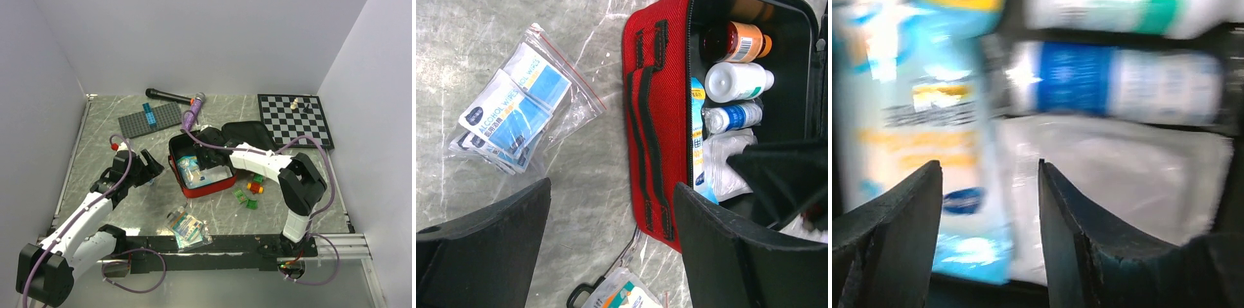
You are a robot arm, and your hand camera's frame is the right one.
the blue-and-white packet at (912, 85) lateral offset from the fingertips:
Left: 0.037 meters.
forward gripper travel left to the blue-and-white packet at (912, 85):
0.046 meters.
